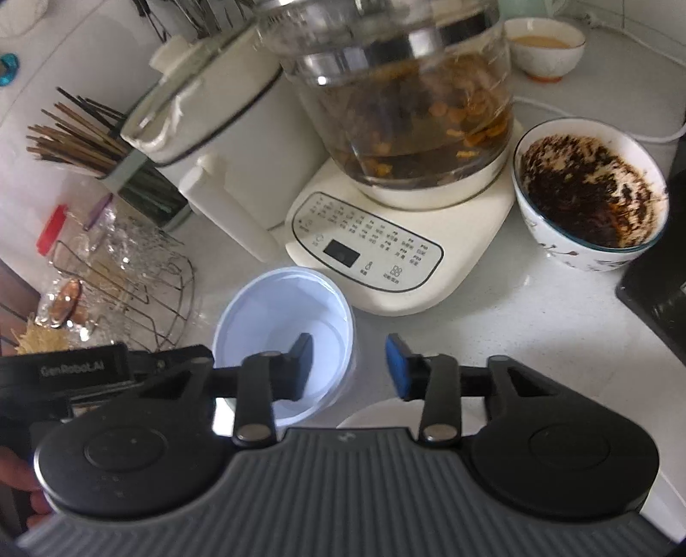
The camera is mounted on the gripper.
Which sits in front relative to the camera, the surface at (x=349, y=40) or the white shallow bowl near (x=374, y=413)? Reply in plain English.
Going with the surface at (x=349, y=40).
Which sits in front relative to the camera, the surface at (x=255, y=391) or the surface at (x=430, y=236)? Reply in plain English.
Going with the surface at (x=255, y=391).
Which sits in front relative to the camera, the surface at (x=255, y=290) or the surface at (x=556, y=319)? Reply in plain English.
Going with the surface at (x=556, y=319).
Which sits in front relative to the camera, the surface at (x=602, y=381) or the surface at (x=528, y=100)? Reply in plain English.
Going with the surface at (x=602, y=381).
